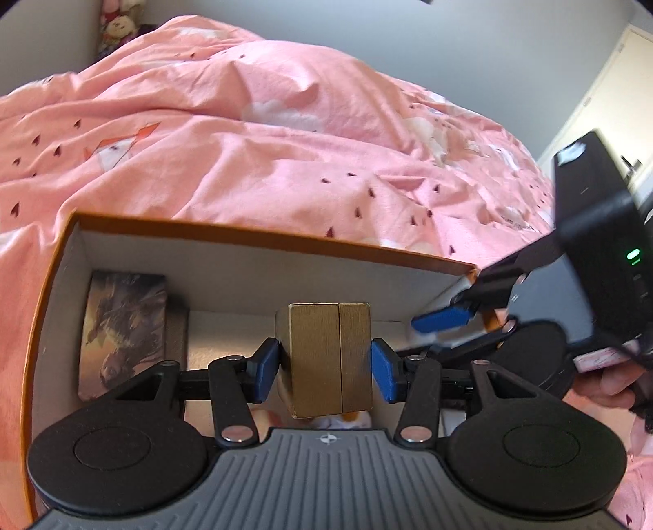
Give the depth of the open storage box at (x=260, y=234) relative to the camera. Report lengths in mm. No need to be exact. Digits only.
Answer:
173
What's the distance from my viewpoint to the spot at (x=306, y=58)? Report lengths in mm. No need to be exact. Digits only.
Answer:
436
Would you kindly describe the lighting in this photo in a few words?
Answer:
Soft, fairly even indoor light
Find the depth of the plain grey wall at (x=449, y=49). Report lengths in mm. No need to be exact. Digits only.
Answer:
1395
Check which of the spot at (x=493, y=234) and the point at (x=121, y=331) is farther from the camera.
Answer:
spot at (x=493, y=234)
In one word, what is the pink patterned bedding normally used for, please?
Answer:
Sleeping
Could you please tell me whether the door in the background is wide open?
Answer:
No, the door appears to be closed.
